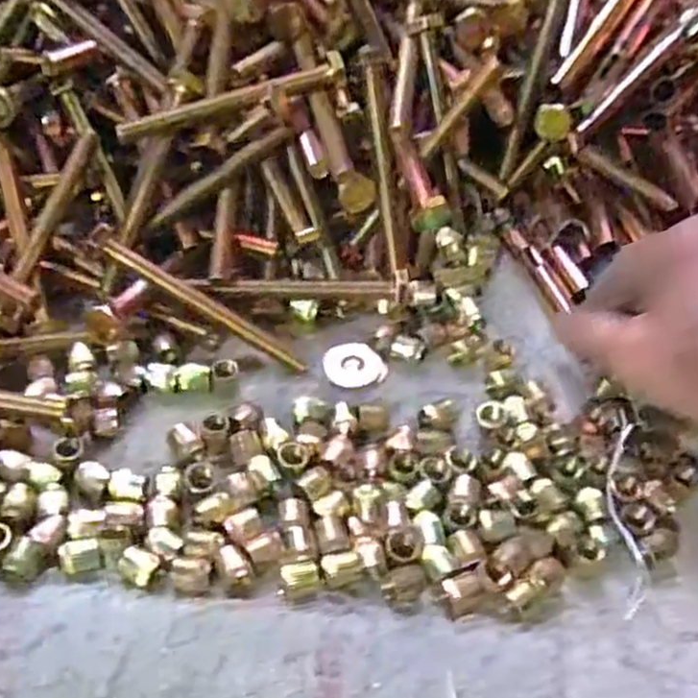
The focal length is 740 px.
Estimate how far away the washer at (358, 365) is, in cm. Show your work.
Endpoints: (322, 365), (387, 366)
Physical size ≈ 2.9 cm
Size in pixels = sqrt((387 - 322)^2 + (366 - 365)^2) = 65 px
Distance from the camera = focal length * physical size / size in pixels = 740 * 2.9 / 65 = 33.0 cm
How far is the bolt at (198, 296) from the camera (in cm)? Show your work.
Endpoints: (93, 236), (306, 368)
Physical size ≈ 10.8 cm
Size in pixels = sqrt((306 - 93)^2 + (368 - 236)^2) = 251 px
Distance from the camera = focal length * physical size / size in pixels = 740 * 10.8 / 251 = 31.8 cm
